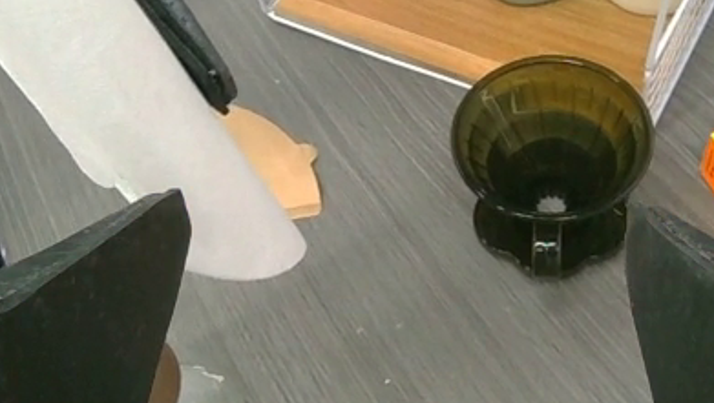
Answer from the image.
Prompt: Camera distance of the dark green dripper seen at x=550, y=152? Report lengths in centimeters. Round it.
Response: 47 centimeters

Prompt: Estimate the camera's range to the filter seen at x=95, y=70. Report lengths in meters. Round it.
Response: 0.17 meters

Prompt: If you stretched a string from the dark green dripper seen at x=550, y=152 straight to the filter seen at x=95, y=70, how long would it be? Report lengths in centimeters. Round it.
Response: 34 centimeters

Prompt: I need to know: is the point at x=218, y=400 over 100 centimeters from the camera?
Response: no

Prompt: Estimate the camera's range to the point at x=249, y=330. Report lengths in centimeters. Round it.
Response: 48 centimeters

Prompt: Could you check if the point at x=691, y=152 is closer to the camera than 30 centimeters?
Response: no

